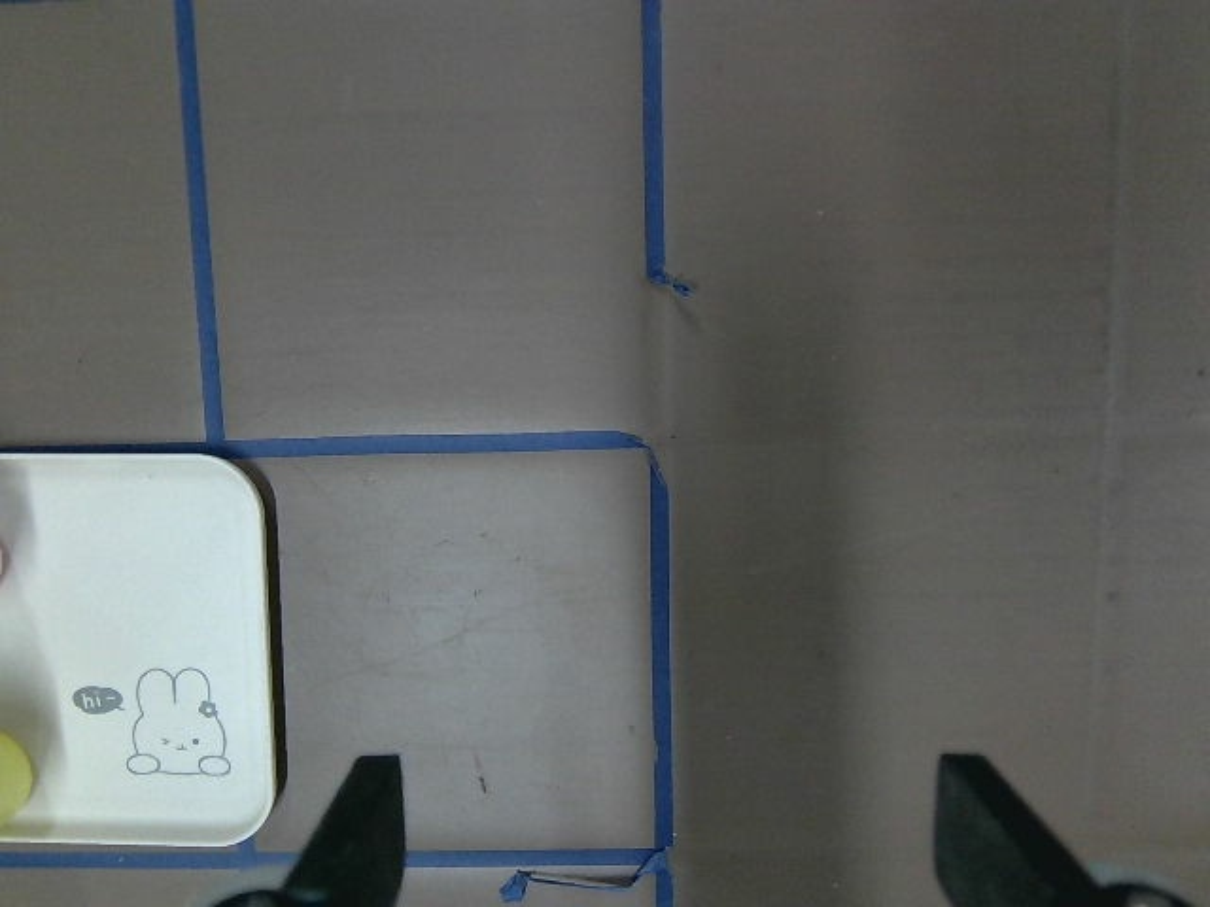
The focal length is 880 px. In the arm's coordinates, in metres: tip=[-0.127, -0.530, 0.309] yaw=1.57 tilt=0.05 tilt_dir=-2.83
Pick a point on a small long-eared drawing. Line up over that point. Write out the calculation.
Small long-eared drawing: pixel (178, 735)
Where the gripper would land: (646, 522)
Offset right in the image ≈ -0.266 m
Offset up in the image ≈ -0.117 m
Image right, in the arm's axes = (cos(yaw), sin(yaw)) = (cos(1.57), sin(1.57)) = (0.001, 1.000)
Image up, in the arm's axes = (-sin(yaw), cos(yaw)) = (-1.000, 0.001)
Move = offset right × image right + offset up × image up = -0.266 × (0.001, 1.000) + (-0.117) × (-1.000, 0.001) = (0.117, -0.266) m
New position = tip + move = (-0.127, -0.530) + (0.117, -0.266) = (-0.010, -0.796) m
Distance to move = √(0.117² + (-0.266)²) = 0.291 m
Lined up to begin with (within 0.02 m)? 0.291 ≥ 0.02, so no
